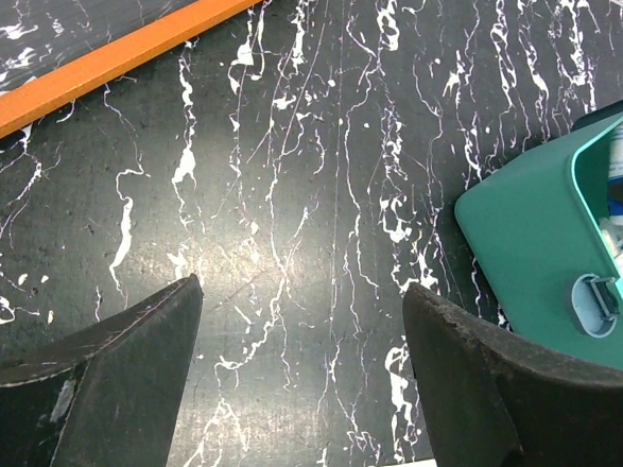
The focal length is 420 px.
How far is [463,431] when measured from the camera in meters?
0.09

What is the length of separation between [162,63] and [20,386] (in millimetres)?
303

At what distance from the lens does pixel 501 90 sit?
0.47 m

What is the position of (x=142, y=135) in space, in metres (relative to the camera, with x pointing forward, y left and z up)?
(0.295, 0.121, 0.070)

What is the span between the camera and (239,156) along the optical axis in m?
0.32

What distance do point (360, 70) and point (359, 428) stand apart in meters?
0.31

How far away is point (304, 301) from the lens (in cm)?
32.6

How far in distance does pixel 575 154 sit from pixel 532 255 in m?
0.09

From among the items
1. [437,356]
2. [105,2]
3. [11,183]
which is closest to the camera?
[437,356]

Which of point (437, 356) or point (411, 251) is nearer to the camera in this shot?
point (437, 356)

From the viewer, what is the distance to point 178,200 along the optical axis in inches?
11.75

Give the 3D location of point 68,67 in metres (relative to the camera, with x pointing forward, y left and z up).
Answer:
(0.262, 0.155, 0.106)

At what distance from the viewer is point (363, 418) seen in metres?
0.33

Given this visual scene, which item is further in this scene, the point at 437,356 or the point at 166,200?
the point at 166,200

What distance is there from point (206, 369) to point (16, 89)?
21.5cm

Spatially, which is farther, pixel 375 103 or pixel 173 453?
pixel 375 103

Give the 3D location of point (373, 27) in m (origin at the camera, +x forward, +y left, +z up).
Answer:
(0.404, -0.059, 0.200)

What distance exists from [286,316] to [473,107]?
30.3cm

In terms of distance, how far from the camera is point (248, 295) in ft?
1.01

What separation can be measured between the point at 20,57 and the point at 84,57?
43 millimetres

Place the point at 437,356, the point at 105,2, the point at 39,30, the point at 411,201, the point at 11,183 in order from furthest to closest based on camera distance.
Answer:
the point at 411,201, the point at 105,2, the point at 39,30, the point at 11,183, the point at 437,356

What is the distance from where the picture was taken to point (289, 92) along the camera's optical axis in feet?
1.15

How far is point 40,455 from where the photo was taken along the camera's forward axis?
0.06 meters
